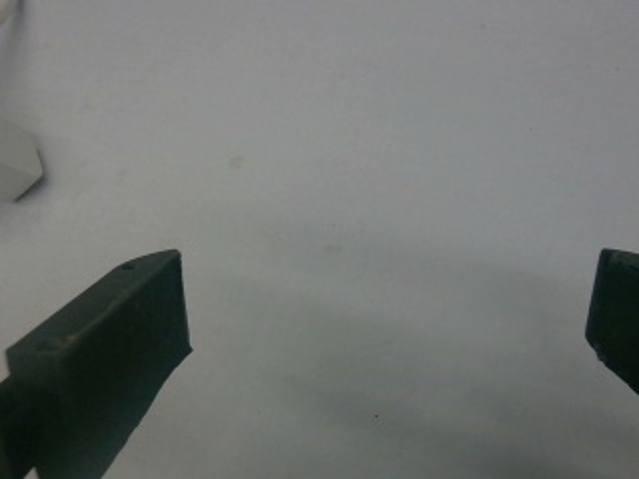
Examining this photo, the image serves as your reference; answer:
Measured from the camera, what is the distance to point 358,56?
0.691 feet

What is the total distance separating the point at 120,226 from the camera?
0.560ft

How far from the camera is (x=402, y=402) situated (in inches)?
4.88

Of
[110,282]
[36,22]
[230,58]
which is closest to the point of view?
[110,282]

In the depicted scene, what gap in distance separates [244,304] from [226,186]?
53 millimetres

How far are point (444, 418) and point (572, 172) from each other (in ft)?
0.345

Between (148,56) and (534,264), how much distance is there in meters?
0.211

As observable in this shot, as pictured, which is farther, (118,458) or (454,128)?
(454,128)

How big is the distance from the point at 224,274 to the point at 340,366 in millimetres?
52

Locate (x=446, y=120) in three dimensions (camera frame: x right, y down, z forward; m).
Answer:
(0.054, -0.050, 0.181)

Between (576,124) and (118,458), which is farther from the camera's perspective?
(576,124)

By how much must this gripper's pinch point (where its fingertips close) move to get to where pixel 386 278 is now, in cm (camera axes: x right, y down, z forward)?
(0.7, 0.7, 3.4)

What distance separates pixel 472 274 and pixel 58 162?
0.177 metres

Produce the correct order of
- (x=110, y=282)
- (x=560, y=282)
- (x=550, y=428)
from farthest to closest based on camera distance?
(x=560, y=282) → (x=550, y=428) → (x=110, y=282)

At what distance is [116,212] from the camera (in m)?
0.175

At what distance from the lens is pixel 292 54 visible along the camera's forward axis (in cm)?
21.7

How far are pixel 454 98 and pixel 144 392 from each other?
167 millimetres

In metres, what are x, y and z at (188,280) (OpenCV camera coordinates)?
(-0.045, 0.014, 0.154)

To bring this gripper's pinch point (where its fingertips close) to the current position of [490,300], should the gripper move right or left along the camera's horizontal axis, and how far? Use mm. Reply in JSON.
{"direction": "right", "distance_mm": 40}

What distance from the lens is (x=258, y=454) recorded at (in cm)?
12.1

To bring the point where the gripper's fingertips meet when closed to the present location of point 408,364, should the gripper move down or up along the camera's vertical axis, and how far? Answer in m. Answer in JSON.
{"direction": "down", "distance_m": 0.031}

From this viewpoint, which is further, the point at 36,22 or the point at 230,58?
the point at 36,22

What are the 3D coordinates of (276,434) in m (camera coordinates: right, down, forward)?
(-0.012, 0.055, 0.124)

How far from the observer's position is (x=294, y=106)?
0.196 metres

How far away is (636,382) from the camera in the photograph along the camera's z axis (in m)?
0.078

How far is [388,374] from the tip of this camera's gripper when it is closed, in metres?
0.038

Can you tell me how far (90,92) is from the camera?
0.219 m
